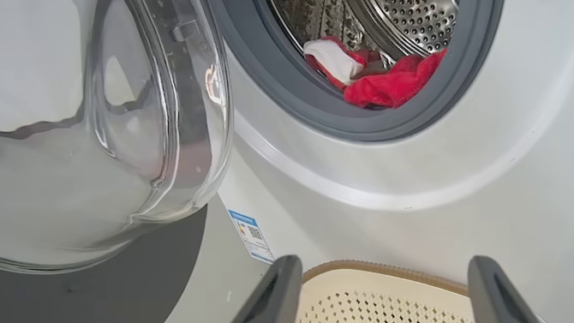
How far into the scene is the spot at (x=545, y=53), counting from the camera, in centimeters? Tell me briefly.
I'd estimate 27 cm.

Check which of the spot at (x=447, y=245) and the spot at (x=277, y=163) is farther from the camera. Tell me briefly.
The more distant is the spot at (x=277, y=163).

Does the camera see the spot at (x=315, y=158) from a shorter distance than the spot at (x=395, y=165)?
no

